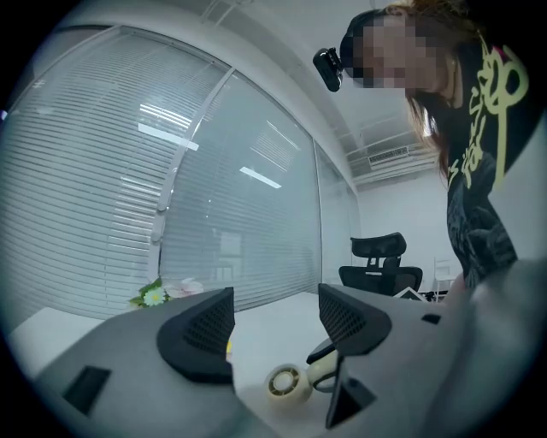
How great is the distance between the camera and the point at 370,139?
2.314 meters

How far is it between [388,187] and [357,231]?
1593mm

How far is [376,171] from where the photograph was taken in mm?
2536

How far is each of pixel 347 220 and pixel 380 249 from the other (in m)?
1.335

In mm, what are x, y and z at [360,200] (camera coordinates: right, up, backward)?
(2252, 521, -3048)

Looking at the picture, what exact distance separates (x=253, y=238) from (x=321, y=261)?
0.689 metres

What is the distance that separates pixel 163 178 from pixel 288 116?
128.9 centimetres

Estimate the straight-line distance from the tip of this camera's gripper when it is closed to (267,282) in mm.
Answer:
591

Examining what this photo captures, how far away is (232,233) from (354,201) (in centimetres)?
284.5

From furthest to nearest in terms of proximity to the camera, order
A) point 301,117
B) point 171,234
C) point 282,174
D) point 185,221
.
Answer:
point 301,117, point 282,174, point 185,221, point 171,234

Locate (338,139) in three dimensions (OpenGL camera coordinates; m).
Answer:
(1.470, 1.908, -2.563)

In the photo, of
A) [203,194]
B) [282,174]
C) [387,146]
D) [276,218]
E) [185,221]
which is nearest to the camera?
[185,221]

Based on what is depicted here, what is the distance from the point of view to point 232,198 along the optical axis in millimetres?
569

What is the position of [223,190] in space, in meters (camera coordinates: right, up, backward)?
(-0.230, 0.133, -0.543)

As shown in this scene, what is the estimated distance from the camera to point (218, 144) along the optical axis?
54.7cm

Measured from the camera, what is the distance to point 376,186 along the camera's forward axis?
2827 mm

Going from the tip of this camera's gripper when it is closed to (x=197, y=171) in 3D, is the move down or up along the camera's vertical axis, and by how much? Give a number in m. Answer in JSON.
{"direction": "up", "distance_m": 0.254}

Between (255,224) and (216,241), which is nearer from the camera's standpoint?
(216,241)

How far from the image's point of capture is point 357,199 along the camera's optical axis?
3.013 meters

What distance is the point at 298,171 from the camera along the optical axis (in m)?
1.014

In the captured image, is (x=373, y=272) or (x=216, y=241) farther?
(x=373, y=272)

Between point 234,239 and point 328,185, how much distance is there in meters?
1.334

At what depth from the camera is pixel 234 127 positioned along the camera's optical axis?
2.056 feet

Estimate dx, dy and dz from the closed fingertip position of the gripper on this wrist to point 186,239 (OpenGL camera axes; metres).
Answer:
(-0.326, -0.018, -0.298)

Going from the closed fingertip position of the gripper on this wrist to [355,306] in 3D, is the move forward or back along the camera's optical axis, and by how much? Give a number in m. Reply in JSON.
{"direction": "back", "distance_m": 0.057}

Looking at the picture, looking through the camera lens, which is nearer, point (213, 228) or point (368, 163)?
point (213, 228)

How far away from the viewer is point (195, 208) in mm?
447
